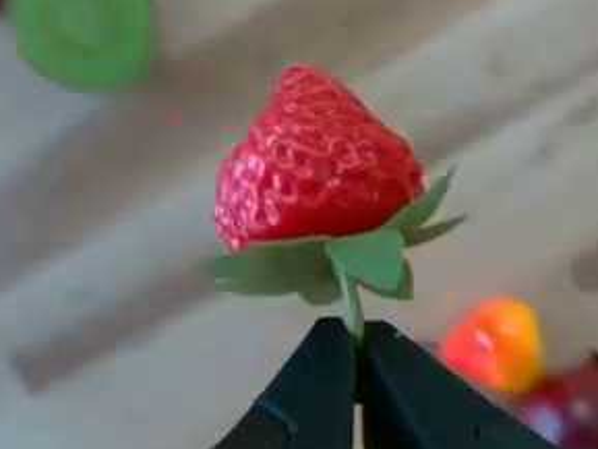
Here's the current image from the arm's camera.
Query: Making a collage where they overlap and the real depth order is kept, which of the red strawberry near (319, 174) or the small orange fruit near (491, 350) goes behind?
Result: the small orange fruit
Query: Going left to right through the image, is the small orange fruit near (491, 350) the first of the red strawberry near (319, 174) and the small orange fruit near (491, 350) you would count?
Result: no
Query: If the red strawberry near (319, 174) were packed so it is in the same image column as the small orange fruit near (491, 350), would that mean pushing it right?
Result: yes
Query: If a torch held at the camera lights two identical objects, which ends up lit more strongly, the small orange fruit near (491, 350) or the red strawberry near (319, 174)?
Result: the red strawberry
